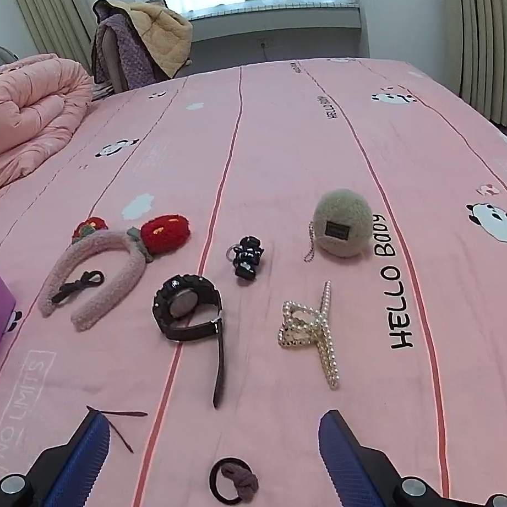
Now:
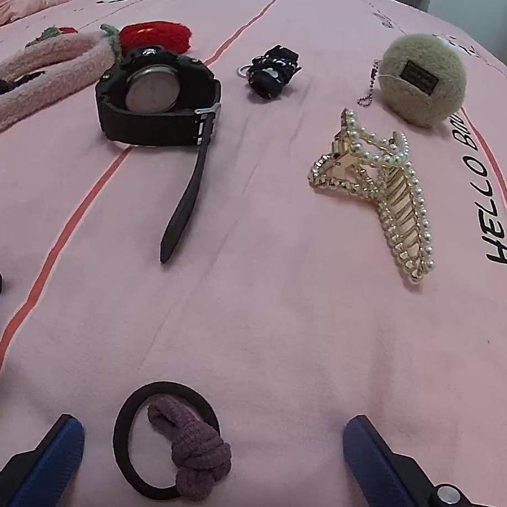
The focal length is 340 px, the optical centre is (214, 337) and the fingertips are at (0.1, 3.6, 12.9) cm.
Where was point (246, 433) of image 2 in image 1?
[263, 471]
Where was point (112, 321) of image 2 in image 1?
[199, 437]
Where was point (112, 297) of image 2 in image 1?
[196, 426]
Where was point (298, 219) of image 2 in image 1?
[274, 368]
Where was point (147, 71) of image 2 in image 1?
[178, 295]
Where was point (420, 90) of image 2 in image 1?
[339, 239]
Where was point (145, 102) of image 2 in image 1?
[180, 308]
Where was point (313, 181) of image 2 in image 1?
[280, 343]
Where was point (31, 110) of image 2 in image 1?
[105, 311]
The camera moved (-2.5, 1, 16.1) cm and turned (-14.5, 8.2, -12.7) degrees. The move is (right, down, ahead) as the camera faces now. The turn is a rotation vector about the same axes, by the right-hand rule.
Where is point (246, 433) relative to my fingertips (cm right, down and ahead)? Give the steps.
Same point in image 1: (263, 471)
Lens distortion: small
Without the rotation = (263, 471) rotated by (14.5, -8.2, 12.7) degrees = (193, 381)
Parallax in x = 193 − 246 = -53 px
Pixels from centre = 193 − 214 = -21 px
Depth = (focal length × move right − pixels from centre × move ahead) ÷ parallax = (340 × (-2.5) − (-21) × 16.1) ÷ (-53) = (-850 − (-338.1)) ÷ (-53) = -511.9 ÷ (-53) = 9.7 cm
Right of the camera = (x − centre x) × depth ÷ focal length = (246 − 214) × 9.7 ÷ 340 = 0.9 cm
Down from the camera = (y − centre y) × depth ÷ focal length = (433 − 337) × 9.7 ÷ 340 = 2.7 cm
From the fingertips = (right, down, depth) − fingertips = (0.9, 2.7, 9.7) − (0.1, 3.6, 12.9) = (0.8, -0.9, -3.2) cm
Would closing now pinch that exact spot? maybe
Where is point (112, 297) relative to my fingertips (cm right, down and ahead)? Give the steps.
Same point in image 1: (196, 426)
Lens distortion: too large to triangulate
Depth ≈ 12.1 cm
Right of the camera ≈ -3.8 cm
Down from the camera ≈ -1.5 cm
From the fingertips = (right, down, depth) − fingertips = (-3.8, -1.5, 12.1) − (0.1, 3.6, 12.9) = (-3.9, -5.1, -0.8) cm
Would closing now pinch that exact spot? no
